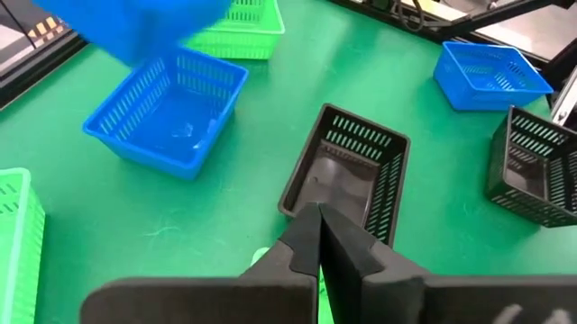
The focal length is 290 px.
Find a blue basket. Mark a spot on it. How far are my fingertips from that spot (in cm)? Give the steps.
Where the fingertips would meet: pixel (317, 215), depth ≈ 11.0 cm
Blue basket: pixel (160, 117), depth ≈ 34.7 cm
Ahead = object depth − fingertip depth = 34.7 − 11.0 = 23.7 cm
Right of the fingertips ≈ -16.5 cm
Down from the fingertips ≈ -7.5 cm
Distance = √(ahead² + right² + down²) = √(23.7² + (-16.5)² + (-7.5)²) = 29.8 cm
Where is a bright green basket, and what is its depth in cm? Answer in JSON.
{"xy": [21, 208], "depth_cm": 22.4}
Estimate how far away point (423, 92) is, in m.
0.485
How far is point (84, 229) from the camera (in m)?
0.273
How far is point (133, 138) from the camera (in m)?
0.322
